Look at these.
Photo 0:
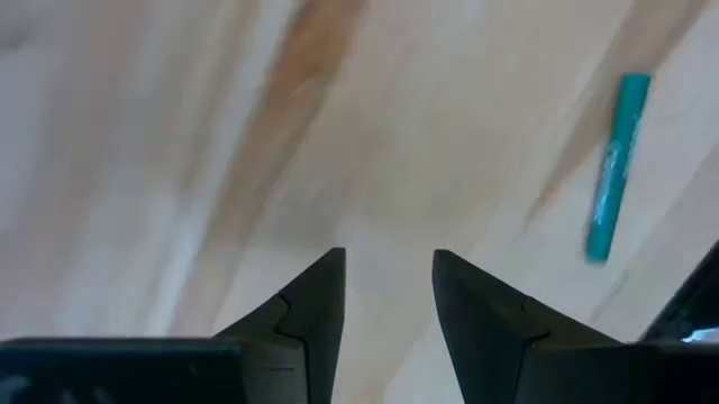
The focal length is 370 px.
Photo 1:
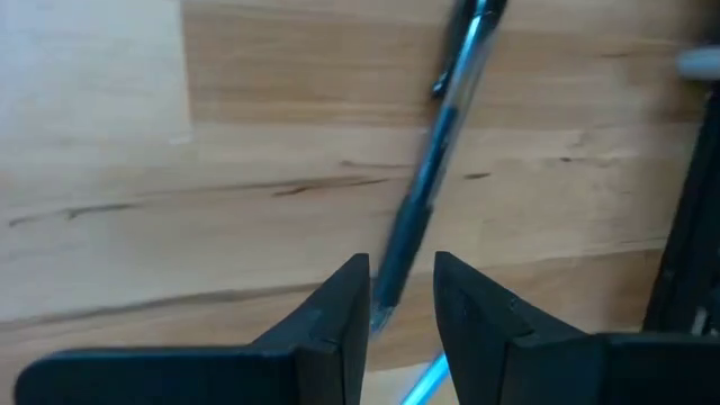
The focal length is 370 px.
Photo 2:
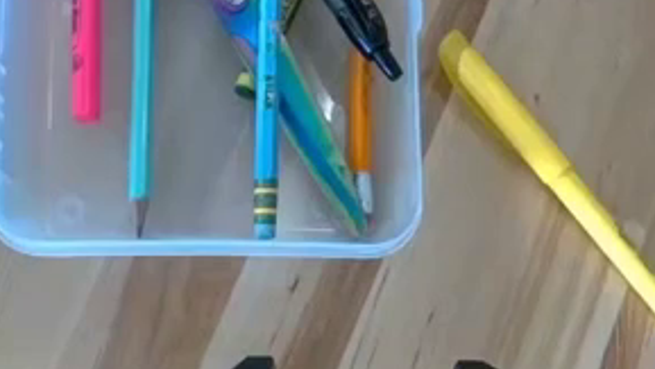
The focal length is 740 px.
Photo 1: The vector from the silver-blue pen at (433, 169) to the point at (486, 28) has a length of 50 millimetres.
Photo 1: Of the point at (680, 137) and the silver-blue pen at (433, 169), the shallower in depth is the silver-blue pen at (433, 169).
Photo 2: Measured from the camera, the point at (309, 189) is 259 millimetres away.
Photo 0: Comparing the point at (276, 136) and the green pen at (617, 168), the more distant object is the green pen at (617, 168).
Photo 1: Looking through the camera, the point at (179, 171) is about 115 millimetres away.
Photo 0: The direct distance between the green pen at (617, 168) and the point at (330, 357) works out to 125 millimetres.
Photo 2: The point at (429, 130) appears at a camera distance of 272 millimetres.
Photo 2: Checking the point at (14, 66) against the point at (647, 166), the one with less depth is the point at (14, 66).
